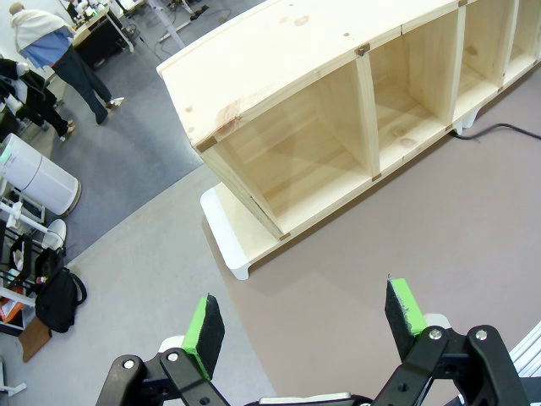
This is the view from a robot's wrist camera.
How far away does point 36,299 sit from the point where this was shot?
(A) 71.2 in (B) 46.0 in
A
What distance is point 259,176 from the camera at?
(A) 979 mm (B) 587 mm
B
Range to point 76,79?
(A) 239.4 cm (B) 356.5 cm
A
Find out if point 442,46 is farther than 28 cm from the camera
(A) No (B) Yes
B
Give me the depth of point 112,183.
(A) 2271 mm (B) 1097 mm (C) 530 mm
A
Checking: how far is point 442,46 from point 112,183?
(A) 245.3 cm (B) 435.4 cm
A
